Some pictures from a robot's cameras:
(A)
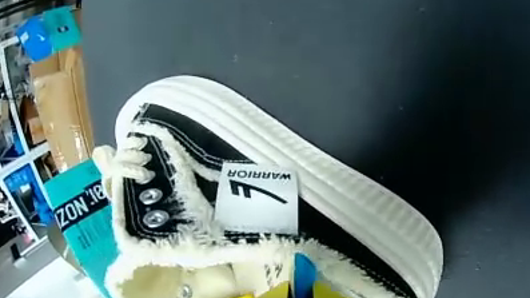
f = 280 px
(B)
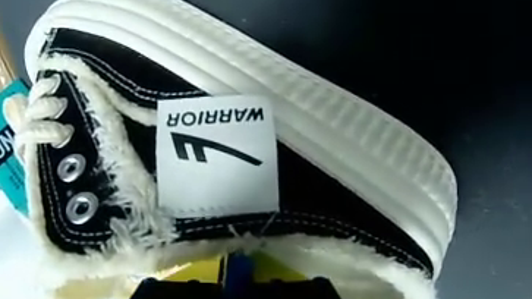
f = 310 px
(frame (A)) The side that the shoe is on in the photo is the left.
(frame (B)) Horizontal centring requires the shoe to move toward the left.
